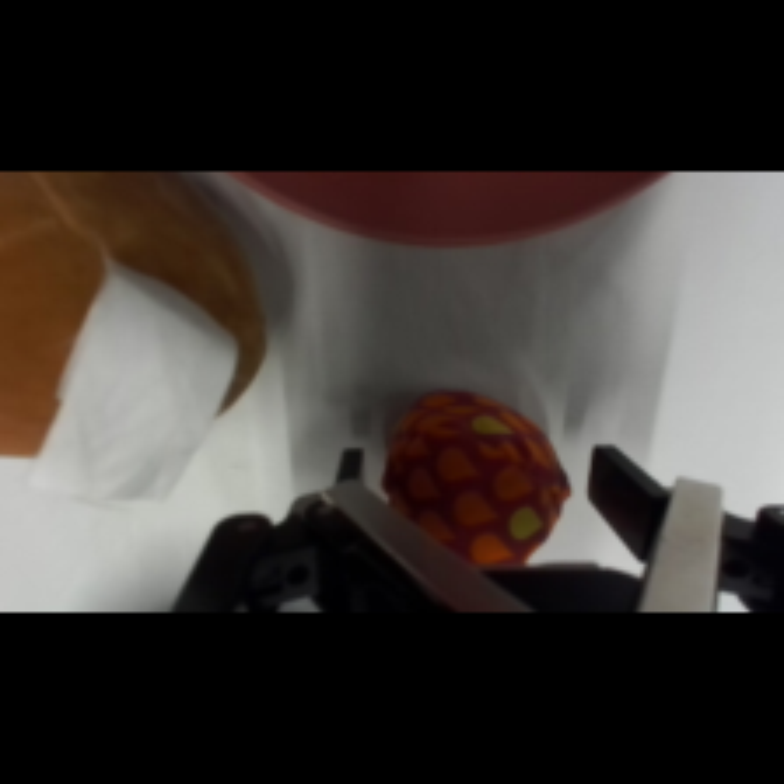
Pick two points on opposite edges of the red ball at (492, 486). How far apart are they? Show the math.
True span: about 5.4 cm
Edge pixels: (404, 421), (550, 530)
Span in the image = sqrt((550 - 404)^2 + (530 - 421)^2) = 182 px
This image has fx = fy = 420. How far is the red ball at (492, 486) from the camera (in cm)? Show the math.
Depth = focal length * true span / span in the image = 420 * 5.4 / 182 = 12.5 cm
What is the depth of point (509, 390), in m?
0.17
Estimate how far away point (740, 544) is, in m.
0.10
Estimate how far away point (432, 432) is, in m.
0.13
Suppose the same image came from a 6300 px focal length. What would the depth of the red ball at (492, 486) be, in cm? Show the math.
Depth = focal length * true span / span in the image = 6300 * 5.4 / 182 = 186.9 cm
